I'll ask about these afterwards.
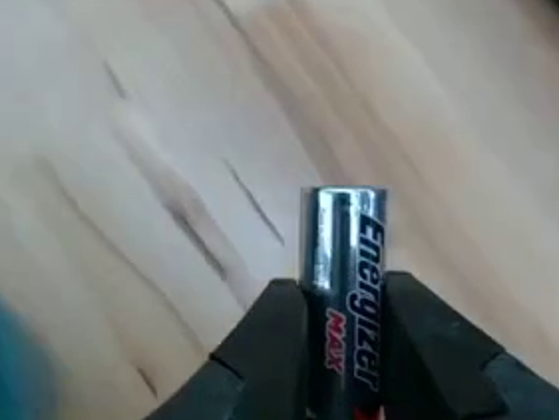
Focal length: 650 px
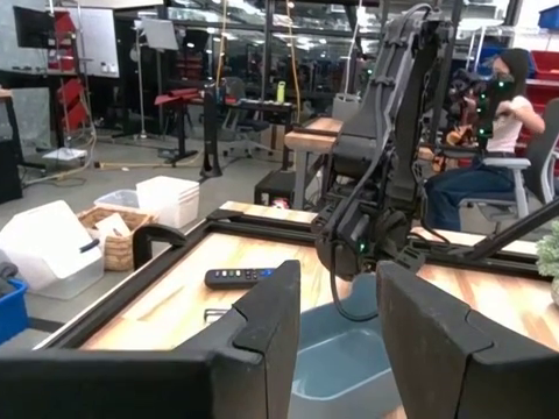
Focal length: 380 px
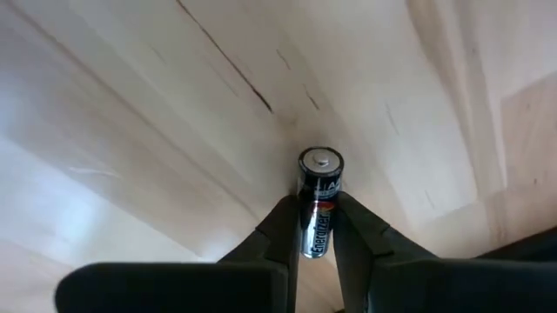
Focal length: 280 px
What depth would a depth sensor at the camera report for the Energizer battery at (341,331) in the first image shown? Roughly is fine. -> 94 millimetres.
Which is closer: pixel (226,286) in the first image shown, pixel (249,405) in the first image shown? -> Pixel (249,405) in the first image shown.
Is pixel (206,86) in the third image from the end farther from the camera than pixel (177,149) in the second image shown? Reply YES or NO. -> NO.
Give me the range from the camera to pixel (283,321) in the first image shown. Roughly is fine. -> 86 millimetres.
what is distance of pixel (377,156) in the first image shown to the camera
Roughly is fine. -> 206 millimetres.
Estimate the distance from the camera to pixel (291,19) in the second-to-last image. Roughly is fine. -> 3852 millimetres.
